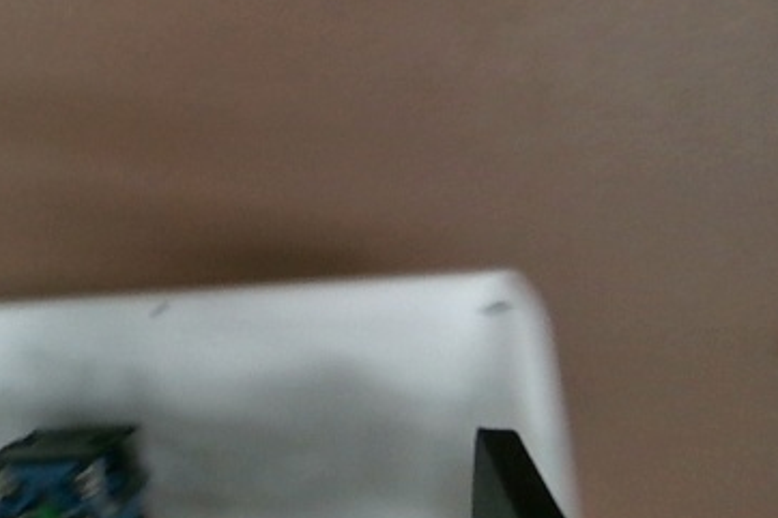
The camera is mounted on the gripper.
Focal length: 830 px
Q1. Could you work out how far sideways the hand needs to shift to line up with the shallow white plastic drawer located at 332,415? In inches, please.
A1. Right: 0.9 in.

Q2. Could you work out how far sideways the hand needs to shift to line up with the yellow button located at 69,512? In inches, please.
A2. Left: 1.9 in.

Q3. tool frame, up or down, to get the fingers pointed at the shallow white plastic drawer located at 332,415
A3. Down.

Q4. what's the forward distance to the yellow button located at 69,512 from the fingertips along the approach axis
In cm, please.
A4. 5.4 cm.

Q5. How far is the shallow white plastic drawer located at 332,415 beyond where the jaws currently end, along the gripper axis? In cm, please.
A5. 6.2 cm.

